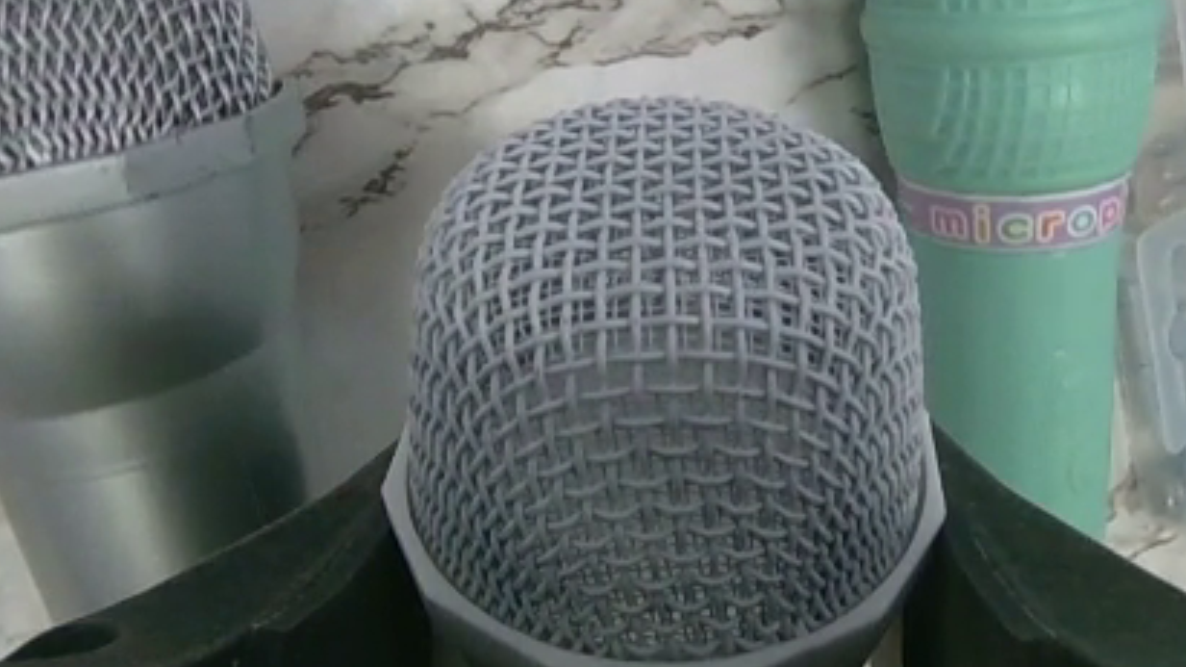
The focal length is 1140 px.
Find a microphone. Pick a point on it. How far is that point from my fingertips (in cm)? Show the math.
Where the fingertips would meet: at (682, 428), depth ≈ 14.9 cm
Microphone: at (659, 495), depth ≈ 9.0 cm
Forward = object depth - fingertip depth = 9.0 - 14.9 = -5.9 cm
Right of the fingertips ≈ 0.1 cm
Down from the fingertips ≈ -0.2 cm
Total distance = √(forward² + right² + down²) = √((-5.9)² + 0.1² + (-0.2)²) = 5.9 cm
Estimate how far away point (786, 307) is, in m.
0.093
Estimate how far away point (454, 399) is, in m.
0.095
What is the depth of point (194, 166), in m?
0.112
